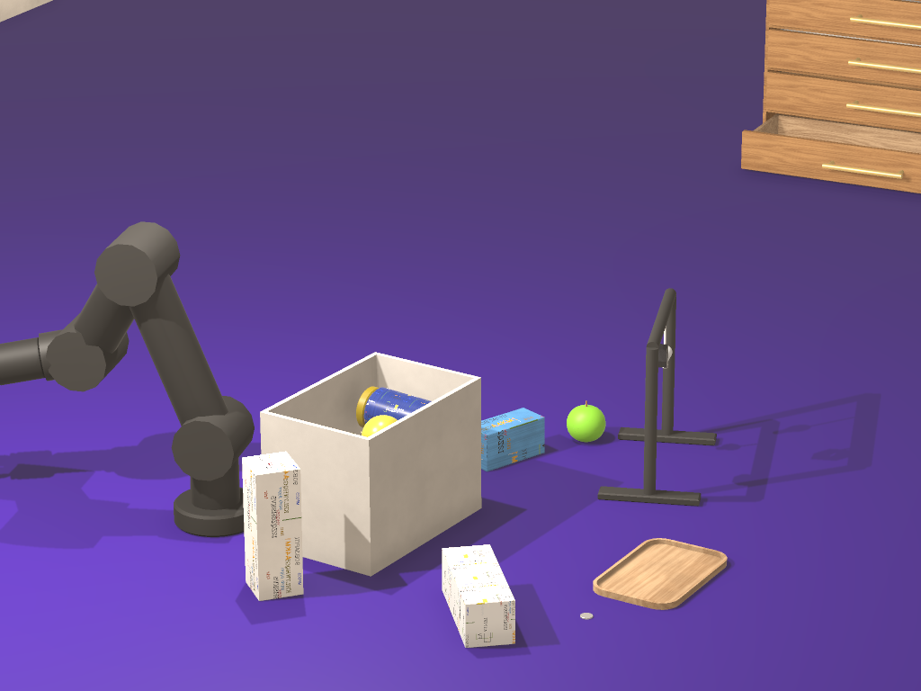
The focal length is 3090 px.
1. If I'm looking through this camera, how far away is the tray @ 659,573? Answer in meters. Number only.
4.60
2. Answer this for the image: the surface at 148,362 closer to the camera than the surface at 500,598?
No
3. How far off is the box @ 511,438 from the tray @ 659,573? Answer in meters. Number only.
0.48
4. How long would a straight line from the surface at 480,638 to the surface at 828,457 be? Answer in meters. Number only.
0.89
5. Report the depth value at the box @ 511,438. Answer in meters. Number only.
4.99
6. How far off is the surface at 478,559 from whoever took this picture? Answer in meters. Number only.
4.50
